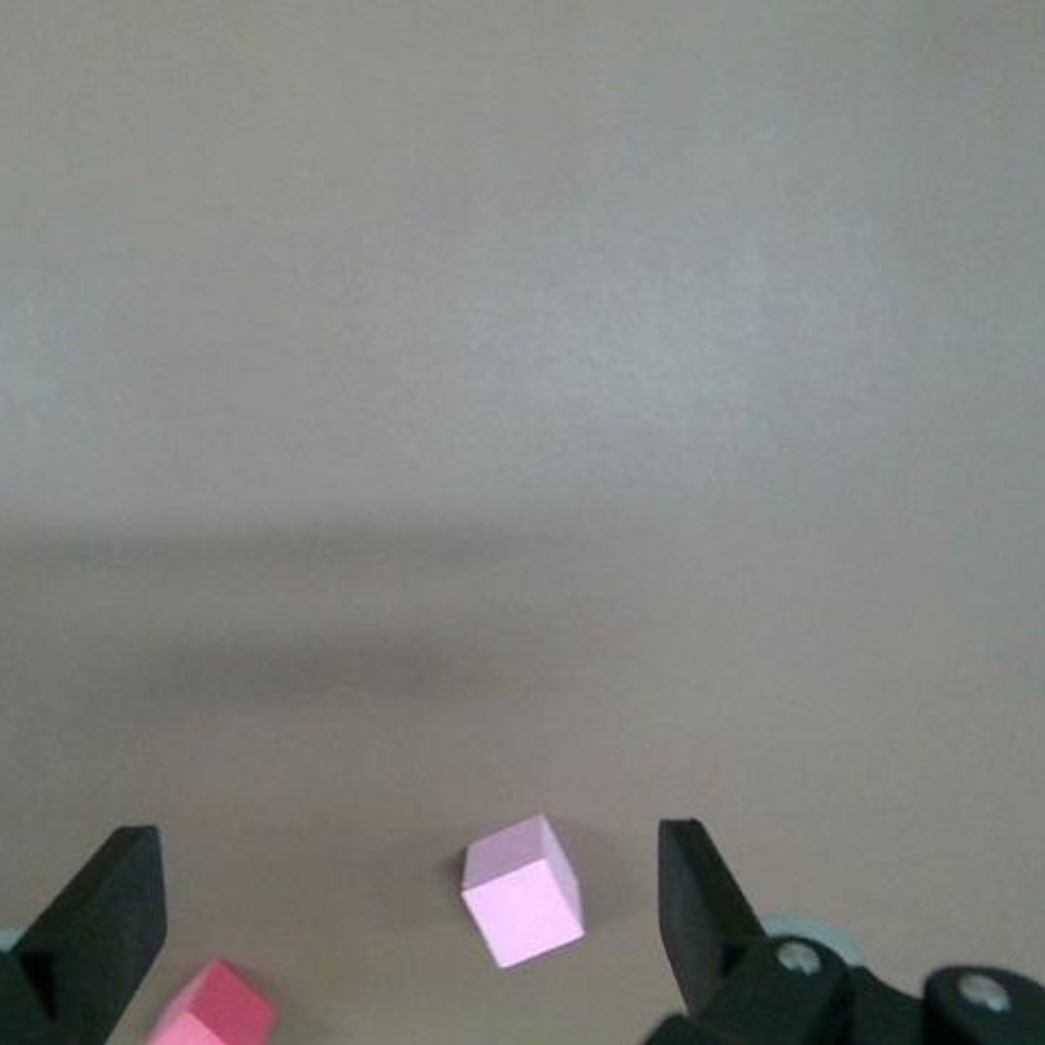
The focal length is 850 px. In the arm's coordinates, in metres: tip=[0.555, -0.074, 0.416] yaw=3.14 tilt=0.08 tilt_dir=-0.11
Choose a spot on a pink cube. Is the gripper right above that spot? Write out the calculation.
Pink cube: pixel (519, 893)
Spot straight below the gripper: (496, 547)
Error right in the picture ≈ 0.014 m
Error up in the picture ≈ -0.219 m
Picture right, in the arm's axes = (cos(yaw), sin(yaw)) = (cos(3.14), sin(3.14)) = (-1.000, 0.002)
Picture up, in the arm's axes = (-sin(yaw), cos(yaw)) = (-0.002, -1.000)
Move = error right * picture right + error up * picture up = 0.014 * (-1.000, 0.002) + (-0.219) * (-0.002, -1.000) = (-0.014, 0.219) m
Target = tip + move = (0.555, -0.074) + (-0.014, 0.219) = (0.541, 0.145) m
Distance to move = sqrt((-0.014)^2 + 0.219^2) = 0.219 m
Lined up (within 0.02 m)? 0.219 >= 0.02, so no
